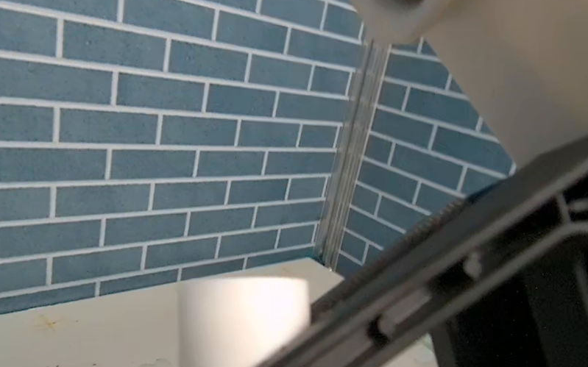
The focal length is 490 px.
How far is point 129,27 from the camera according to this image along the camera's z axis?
21.43 inches

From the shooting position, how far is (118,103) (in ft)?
1.830

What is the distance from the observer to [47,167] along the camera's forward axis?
52.1 centimetres

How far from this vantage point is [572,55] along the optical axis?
4.45 inches

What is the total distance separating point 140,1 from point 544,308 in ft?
1.785

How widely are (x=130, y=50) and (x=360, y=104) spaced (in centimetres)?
39.3

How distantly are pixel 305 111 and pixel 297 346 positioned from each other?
0.704m

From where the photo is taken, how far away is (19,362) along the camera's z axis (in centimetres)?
43.9

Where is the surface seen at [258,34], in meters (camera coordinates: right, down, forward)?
(-0.052, -0.178, 0.668)

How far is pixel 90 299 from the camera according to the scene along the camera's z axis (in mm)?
567

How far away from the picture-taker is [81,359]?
1.520ft

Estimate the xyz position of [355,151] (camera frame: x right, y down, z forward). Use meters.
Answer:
(0.096, -0.043, 0.836)

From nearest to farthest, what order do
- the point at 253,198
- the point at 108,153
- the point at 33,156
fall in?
the point at 33,156
the point at 108,153
the point at 253,198

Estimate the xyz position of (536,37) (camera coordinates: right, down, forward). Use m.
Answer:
(0.052, -0.029, 0.116)

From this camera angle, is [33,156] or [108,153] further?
[108,153]

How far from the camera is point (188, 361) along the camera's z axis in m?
0.081

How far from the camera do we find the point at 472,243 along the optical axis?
78 mm

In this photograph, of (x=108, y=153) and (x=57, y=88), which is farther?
(x=108, y=153)

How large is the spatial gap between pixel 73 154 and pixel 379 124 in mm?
476

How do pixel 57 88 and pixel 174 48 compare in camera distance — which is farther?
pixel 174 48

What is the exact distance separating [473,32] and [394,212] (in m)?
0.691

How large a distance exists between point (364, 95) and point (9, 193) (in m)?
0.536

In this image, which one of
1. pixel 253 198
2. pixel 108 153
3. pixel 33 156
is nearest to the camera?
pixel 33 156
